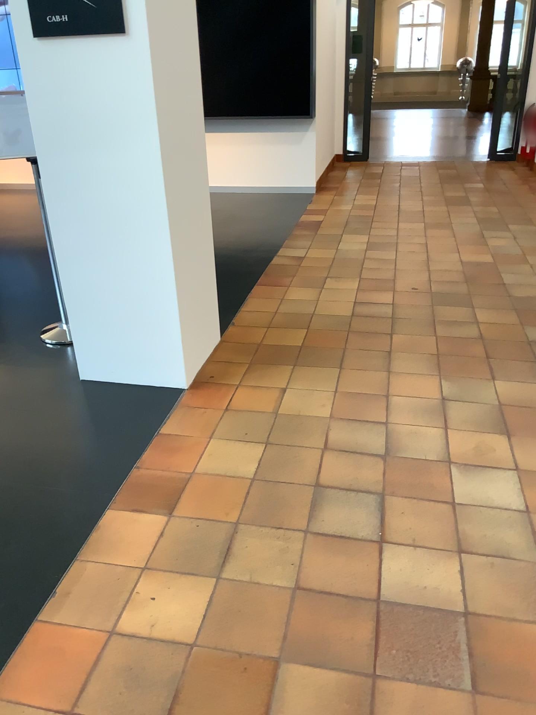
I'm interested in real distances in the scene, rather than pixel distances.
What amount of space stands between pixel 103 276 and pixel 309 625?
1834 millimetres

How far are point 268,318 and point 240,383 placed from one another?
86 cm

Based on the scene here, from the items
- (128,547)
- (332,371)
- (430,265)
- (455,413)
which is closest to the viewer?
(128,547)

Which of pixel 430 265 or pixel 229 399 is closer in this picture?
pixel 229 399

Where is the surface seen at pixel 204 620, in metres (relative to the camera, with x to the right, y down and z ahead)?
(-0.18, 0.79, 1.74)

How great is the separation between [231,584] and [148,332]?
1419 millimetres

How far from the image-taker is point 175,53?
2.62 m

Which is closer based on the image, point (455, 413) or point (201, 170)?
point (455, 413)

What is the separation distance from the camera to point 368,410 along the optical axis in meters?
2.75

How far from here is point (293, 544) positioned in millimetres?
1995

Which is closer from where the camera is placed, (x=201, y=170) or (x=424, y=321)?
(x=201, y=170)

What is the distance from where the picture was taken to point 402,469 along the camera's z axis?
2348mm

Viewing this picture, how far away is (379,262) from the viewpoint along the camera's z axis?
4703 mm

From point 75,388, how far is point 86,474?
0.77 metres

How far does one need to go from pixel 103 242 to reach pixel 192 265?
45cm

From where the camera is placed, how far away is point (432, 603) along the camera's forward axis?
1.76 metres

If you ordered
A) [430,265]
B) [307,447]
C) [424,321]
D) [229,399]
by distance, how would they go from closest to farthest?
[307,447] → [229,399] → [424,321] → [430,265]

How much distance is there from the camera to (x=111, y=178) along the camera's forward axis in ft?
8.55

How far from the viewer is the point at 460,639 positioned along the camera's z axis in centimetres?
165

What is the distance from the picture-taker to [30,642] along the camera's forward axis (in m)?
1.69

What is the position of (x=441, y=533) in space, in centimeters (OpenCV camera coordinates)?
(59, 63, 202)

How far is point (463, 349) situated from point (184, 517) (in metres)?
1.91

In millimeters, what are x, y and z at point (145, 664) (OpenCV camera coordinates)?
(-332, 859, 1617)
